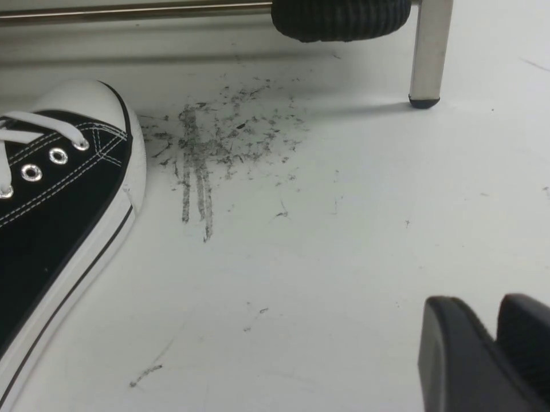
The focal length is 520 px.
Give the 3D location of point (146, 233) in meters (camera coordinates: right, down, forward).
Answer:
(-0.079, 0.017, 0.318)

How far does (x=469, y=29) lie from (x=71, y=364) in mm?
408

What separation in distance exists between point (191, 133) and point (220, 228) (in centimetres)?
10.8

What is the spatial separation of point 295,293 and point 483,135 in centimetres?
17.4

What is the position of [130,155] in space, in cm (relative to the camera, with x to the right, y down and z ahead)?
(-9.0, -3.2, 32.4)

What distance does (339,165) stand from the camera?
345 millimetres

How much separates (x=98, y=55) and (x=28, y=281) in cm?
31.1

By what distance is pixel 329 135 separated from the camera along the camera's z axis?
1.214ft

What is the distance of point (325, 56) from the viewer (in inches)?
17.87

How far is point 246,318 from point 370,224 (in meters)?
0.093

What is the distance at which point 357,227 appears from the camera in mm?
303

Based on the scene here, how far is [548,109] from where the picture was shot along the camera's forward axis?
0.362 m

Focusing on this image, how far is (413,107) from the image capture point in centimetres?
37.8

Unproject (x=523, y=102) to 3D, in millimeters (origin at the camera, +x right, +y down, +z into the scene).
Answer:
(174, -73, 370)

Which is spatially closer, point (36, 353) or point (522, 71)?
point (36, 353)

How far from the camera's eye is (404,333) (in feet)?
0.820

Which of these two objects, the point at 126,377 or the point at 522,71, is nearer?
the point at 126,377

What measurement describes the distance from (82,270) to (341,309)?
0.143 metres

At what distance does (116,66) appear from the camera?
1.578 feet

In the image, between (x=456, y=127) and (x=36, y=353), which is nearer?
(x=36, y=353)

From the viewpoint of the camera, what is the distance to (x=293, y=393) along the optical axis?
0.234m
